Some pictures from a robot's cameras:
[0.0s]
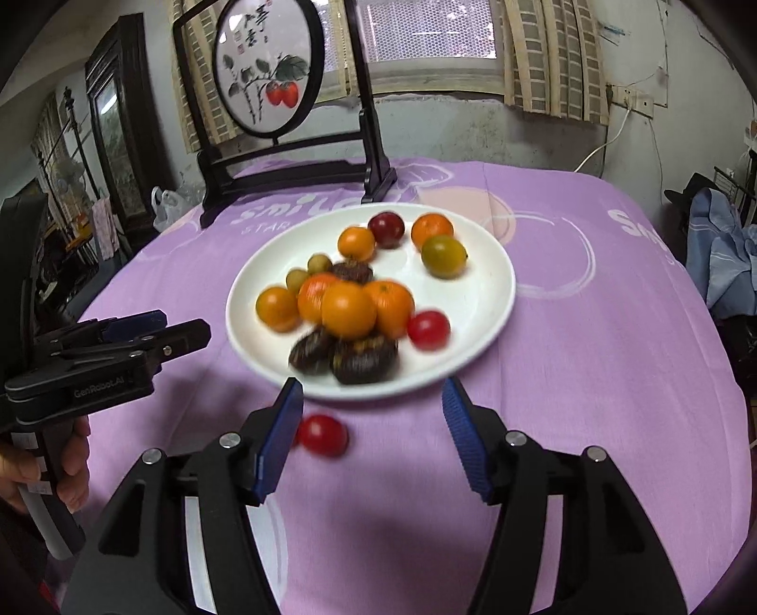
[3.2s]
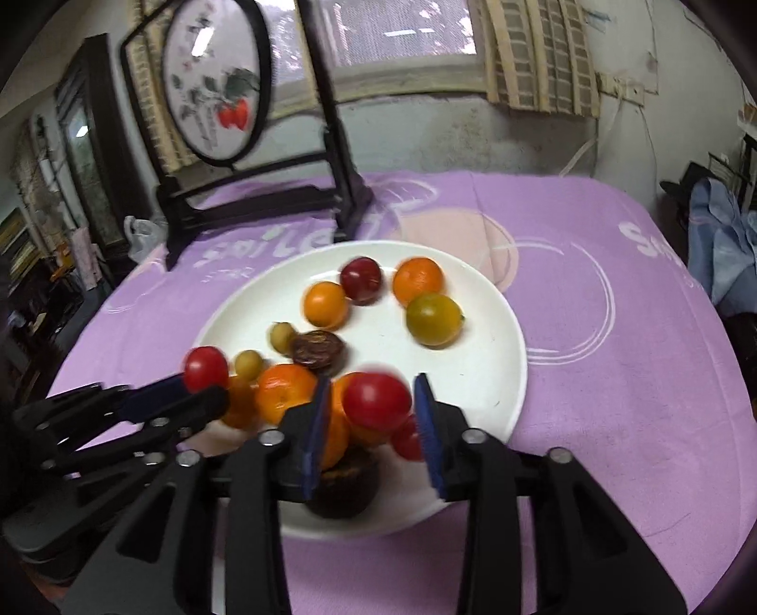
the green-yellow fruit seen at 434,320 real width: 4 centimetres
